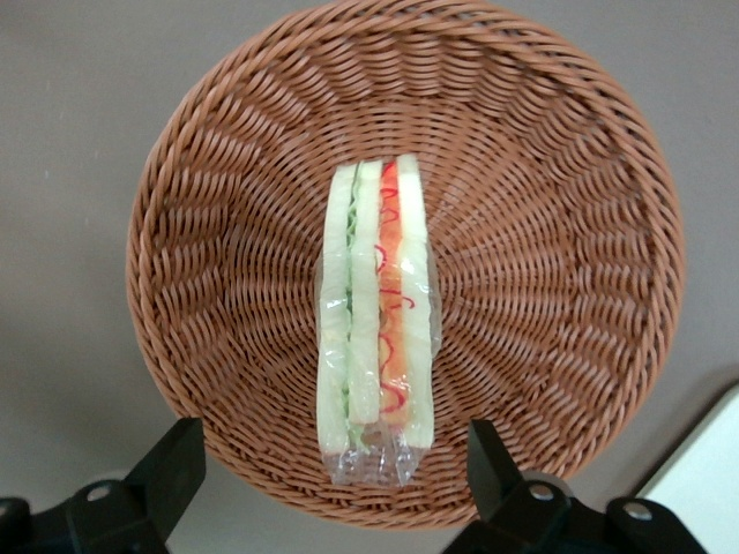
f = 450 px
Prompt: Using depth, how far is the spot at column 199, row 479 from the spot at column 8, row 232? No need to be exact.
Response: 25 centimeters

Prompt: Give the 3D distance separating the spot at column 128, row 210 and the spot at column 607, row 60. No need to be exact.
Response: 30 centimeters

Prompt: whats closer to the camera the spot at column 644, row 440 or the spot at column 199, row 479
Response: the spot at column 199, row 479

Prompt: How far does the camera sit from the spot at column 607, row 60? No need to be exact.
Response: 25 centimeters

Prompt: What depth would a depth sensor at the camera report for the spot at column 128, row 210? No need to be exact.
Response: 29 centimeters

Prompt: The spot at column 644, row 440 and the spot at column 581, row 53: distance? No need to be exact.
Response: 26 centimeters

Prompt: Tell me the distance between the camera and the spot at column 581, row 53. No need to be exact.
Response: 20 centimeters

